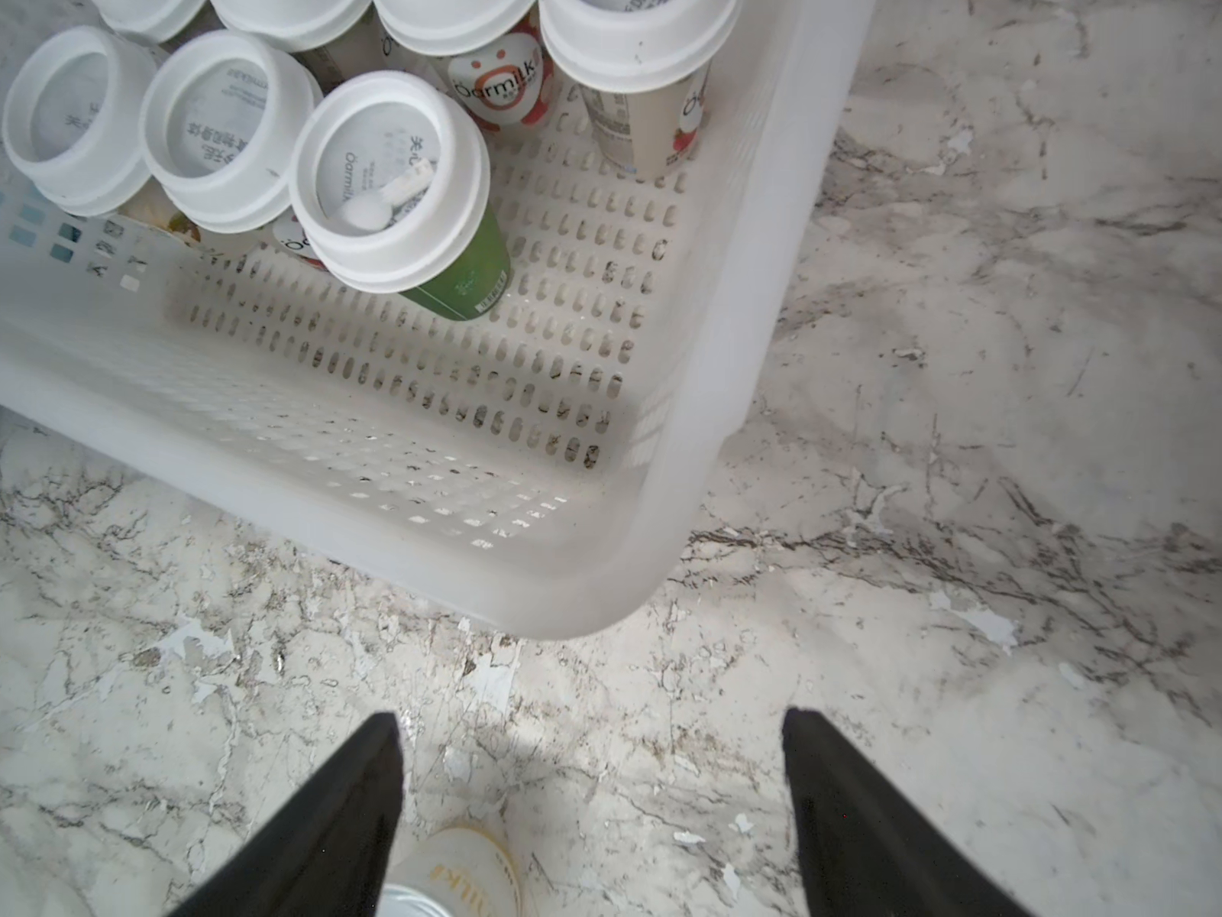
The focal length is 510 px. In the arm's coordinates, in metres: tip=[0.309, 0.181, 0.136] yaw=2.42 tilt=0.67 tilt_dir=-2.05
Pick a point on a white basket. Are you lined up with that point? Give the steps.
White basket: pixel (739, 316)
Where the gripper would land if it went straight down: (638, 639)
Offset right in the image ≈ 0.035 m
Offset up in the image ≈ 0.088 m
Image right, in the arm's axes = (cos(yaw), sin(yaw)) = (cos(2.42), sin(2.42)) = (-0.751, 0.661)
Image up, in the arm's axes = (-sin(yaw), cos(yaw)) = (-0.661, -0.751)
Move = offset right × image right + offset up × image up = 0.035 × (-0.751, 0.661) + 0.088 × (-0.661, -0.751) = (-0.084, -0.043) m
Goal = tip + move = (0.309, 0.181) + (-0.084, -0.043) = (0.225, 0.138) m
Length of the move = √((-0.084)² + (-0.043)²) = 0.094 m
Lined up (within 0.02 m)? 0.094 ≥ 0.02, so no
